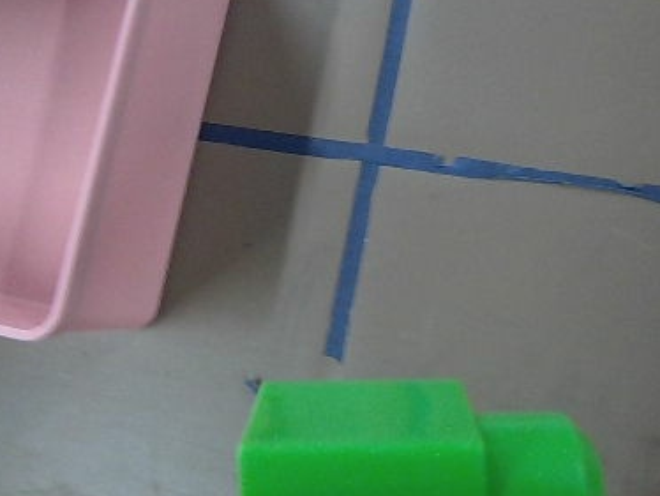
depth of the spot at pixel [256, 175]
16.8 inches
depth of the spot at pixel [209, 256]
16.8 inches
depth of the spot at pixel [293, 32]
17.0 inches
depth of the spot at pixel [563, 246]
15.1 inches
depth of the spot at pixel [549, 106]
15.6 inches
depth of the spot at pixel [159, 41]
14.5 inches
